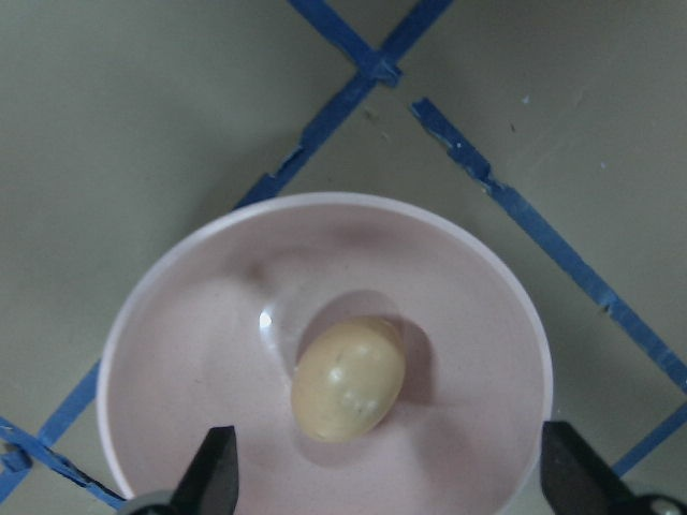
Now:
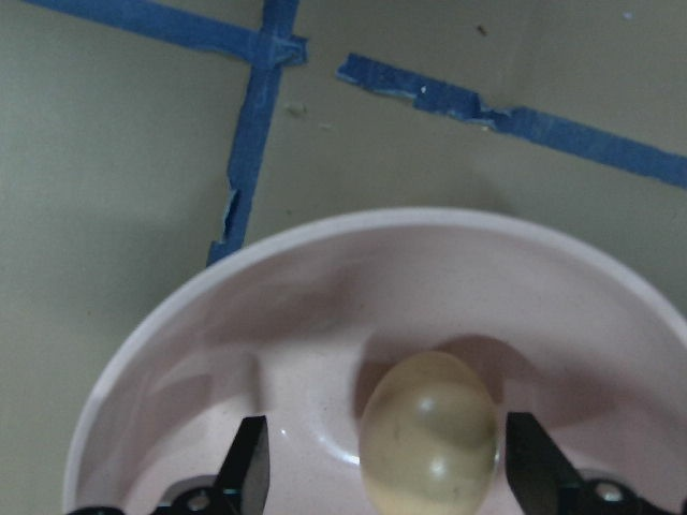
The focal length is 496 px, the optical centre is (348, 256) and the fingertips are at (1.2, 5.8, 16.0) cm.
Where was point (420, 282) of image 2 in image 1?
[394, 268]
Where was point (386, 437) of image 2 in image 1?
[329, 358]
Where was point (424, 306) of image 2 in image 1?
[387, 286]
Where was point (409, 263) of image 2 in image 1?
[394, 252]
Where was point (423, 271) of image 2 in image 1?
[400, 262]
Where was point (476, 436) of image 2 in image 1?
[385, 385]
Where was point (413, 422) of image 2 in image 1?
[353, 356]
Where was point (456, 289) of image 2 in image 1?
[415, 284]
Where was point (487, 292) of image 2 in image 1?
[434, 296]
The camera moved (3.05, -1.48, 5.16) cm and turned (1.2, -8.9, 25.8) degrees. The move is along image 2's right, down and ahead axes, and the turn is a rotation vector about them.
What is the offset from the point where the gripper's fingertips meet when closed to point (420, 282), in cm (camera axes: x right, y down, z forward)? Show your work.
In image 1: (394, 268)
Lens distortion: small
Corrected for the turn = (394, 268) rotated by (-1.2, 8.9, -25.8) degrees = (474, 239)
Parallax in x = 474 - 420 = 54 px
Pixels from centre = 474 - 348 = 126 px
Depth = (focal length * move right - pixels from centre * move ahead) / parallax = (496 * 3.05 - 126 * 5.16) / 54 = (1512.8 - 650.16) / 54 = 862.64 / 54 = 16.0 cm
Right of the camera = (x - centre x) * depth / focal length = (420 - 348) * 16.0 / 496 = 2.3 cm
Down from the camera = (y - centre y) * depth / focal length = (282 - 256) * 16.0 / 496 = 0.8 cm
Offset = (right, down, depth) - fingertips = (2.3, 0.8, 16.0) - (1.2, 5.8, 16.0) = (1.1, -5.0, 0.0) cm
Between the fingers? no
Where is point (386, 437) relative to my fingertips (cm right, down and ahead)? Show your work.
In image 1: (329, 358)
Lens distortion: small
Corrected for the turn = (329, 358) rotated by (-1.2, 8.9, -25.8) degrees = (453, 351)
Parallax in y = 351 - 437 = -86 px
Pixels from centre = 351 - 256 = 95 px
Depth = (focal length * move down - pixels from centre * move ahead) / parallax = (496 * (-1.48) - 95 * 5.16) / (-86) = (-734.08 - 490.2) / (-86) = -1224.28 / (-86) = 14.2 cm
Right of the camera = (x - centre x) * depth / focal length = (386 - 348) * 14.2 / 496 = 1.1 cm
Down from the camera = (y - centre y) * depth / focal length = (437 - 256) * 14.2 / 496 = 5.2 cm
Offset = (right, down, depth) - fingertips = (1.1, 5.2, 14.2) - (1.2, 5.8, 16.0) = (-0.1, -0.6, -1.8) cm
Between the fingers? yes
